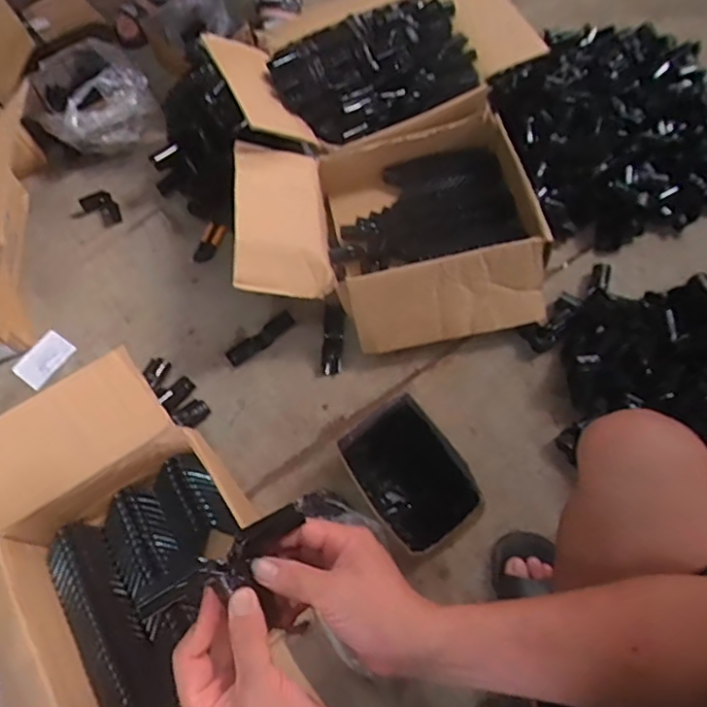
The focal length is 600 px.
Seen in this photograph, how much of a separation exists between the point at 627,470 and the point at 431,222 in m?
0.667

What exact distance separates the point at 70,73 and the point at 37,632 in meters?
1.116

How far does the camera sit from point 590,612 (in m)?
0.404

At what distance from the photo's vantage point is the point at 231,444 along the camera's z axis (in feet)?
3.065

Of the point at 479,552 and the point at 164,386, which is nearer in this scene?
the point at 479,552

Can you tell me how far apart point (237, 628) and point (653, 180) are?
1.054 meters

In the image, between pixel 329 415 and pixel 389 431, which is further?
pixel 329 415

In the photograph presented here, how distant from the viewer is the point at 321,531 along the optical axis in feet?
1.510

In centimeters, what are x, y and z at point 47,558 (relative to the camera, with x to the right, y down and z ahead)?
(-43.4, 29.1, 84.6)

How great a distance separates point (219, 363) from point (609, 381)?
616mm

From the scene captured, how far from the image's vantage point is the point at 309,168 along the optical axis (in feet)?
3.236

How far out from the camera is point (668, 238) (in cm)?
108.1

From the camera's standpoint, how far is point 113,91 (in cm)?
116.8

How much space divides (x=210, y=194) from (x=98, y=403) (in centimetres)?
47.4

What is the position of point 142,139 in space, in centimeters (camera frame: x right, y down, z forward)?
(-42.6, -43.2, 120.4)

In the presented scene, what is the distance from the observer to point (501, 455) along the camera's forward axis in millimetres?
920

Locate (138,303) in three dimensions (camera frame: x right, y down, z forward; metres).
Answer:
(-0.380, -0.088, 1.054)

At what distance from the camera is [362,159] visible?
1011mm

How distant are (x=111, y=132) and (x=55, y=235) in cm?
23.9

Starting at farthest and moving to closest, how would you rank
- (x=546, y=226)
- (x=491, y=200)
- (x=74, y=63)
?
(x=74, y=63) → (x=491, y=200) → (x=546, y=226)

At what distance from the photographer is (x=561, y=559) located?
50.0 cm

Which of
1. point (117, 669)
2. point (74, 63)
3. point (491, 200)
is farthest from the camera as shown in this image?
point (74, 63)

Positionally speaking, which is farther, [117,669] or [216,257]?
[216,257]
